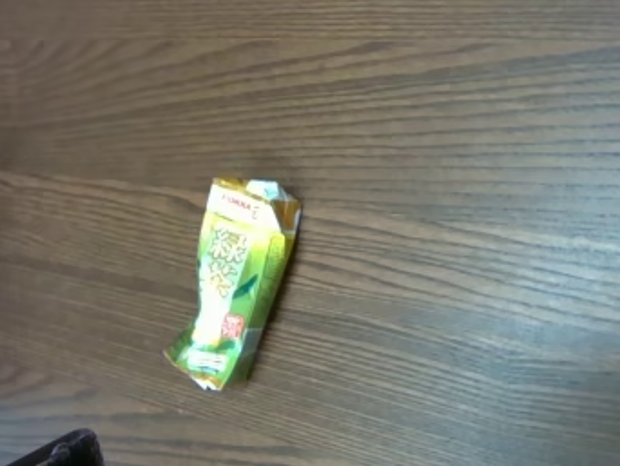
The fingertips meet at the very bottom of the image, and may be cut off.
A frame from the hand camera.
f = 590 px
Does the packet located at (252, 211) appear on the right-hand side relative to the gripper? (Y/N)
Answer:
N.
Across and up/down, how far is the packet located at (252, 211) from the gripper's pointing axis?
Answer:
Left by 3.5 in, then down by 2.7 in.
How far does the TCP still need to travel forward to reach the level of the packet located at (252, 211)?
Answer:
~11.3 in.
